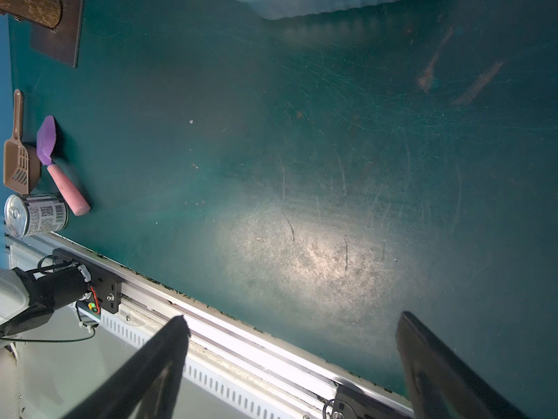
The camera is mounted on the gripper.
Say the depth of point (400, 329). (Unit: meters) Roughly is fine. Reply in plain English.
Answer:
From where the picture was taken, point (400, 329) is about 0.09 m away.
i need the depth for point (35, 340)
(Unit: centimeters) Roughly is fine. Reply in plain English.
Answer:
From where the picture was taken, point (35, 340) is about 59 cm away.
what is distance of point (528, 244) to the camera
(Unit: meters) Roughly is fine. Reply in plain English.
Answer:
Relative to the camera, point (528, 244) sits at a depth of 0.22 m.
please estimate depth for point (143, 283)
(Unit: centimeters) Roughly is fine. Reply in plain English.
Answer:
The depth of point (143, 283) is 42 cm.
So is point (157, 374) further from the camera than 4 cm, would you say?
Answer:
Yes.
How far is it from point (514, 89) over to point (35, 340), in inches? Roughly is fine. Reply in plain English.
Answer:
Going straight from point (514, 89) to point (35, 340) covers 38 in.
